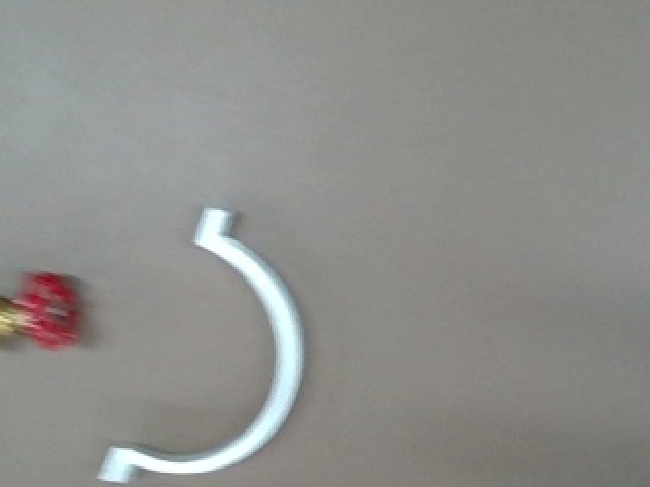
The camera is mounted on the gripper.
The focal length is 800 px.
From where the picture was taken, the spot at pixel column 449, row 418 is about 52.5 cm away.
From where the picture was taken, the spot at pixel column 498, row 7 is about 51.4 cm away.
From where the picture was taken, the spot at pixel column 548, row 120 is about 51.4 cm away.
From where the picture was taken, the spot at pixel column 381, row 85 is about 52.2 cm away.
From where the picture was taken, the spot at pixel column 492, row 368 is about 52.2 cm away.
